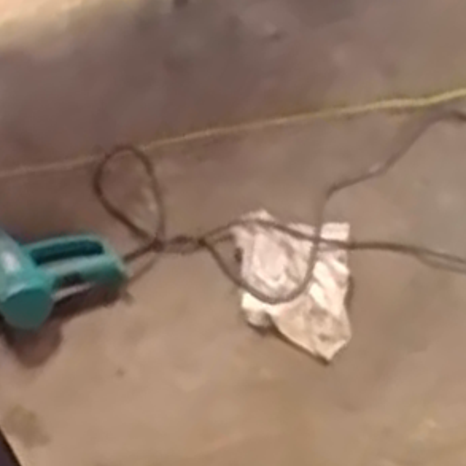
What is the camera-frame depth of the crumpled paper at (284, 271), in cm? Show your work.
Edges: (330, 222), (329, 362)
Physical size across the line of sight ≈ 19.9 cm
Size in the image = √((330 - 329)² + (362 - 222)²) = 140 px
Focal length ≈ 1170 px
Depth = focal length × physical size / size in the image = 1170 × 19.9 / 140 = 166.3 cm
